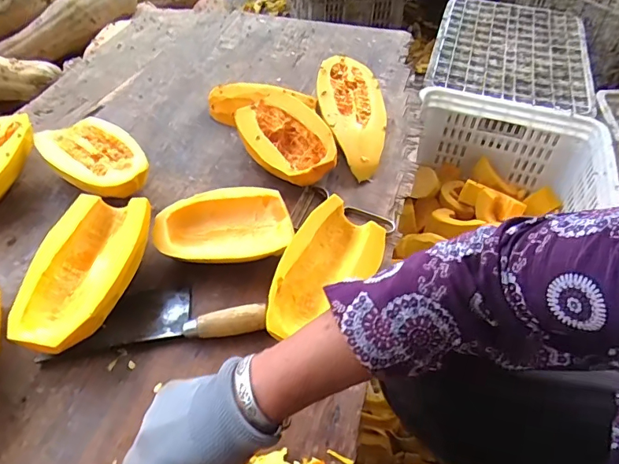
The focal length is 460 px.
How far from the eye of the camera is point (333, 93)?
0.781m

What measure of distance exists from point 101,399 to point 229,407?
0.263m

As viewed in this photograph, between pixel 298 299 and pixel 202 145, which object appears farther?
pixel 202 145

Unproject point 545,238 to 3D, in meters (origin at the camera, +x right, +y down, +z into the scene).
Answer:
(0.147, 0.004, 0.288)

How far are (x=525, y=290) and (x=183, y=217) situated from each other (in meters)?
0.451

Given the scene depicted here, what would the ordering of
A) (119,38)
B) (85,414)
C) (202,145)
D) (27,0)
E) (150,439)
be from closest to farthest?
(150,439), (85,414), (202,145), (119,38), (27,0)

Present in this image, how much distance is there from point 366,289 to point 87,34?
1.282 meters

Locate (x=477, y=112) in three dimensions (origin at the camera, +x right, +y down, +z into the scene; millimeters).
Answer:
(345, -245, 947)

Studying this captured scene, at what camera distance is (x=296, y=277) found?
561mm

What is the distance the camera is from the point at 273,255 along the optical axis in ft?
1.889

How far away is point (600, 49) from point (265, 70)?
981mm

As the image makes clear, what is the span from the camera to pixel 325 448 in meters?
0.469

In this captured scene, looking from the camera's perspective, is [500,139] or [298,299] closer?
[298,299]

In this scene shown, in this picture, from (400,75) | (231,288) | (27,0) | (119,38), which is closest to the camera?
(231,288)

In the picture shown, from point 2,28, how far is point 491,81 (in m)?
1.295

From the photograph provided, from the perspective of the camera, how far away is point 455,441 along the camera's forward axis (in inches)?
18.38

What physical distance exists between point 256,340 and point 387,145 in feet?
1.364

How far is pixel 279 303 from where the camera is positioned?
530mm

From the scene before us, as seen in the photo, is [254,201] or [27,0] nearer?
[254,201]

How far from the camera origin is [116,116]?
84.3cm

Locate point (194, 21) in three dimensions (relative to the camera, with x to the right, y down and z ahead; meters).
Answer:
(-0.274, -0.504, 1.104)

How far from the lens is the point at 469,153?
101.9cm

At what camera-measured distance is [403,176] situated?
29.03 inches
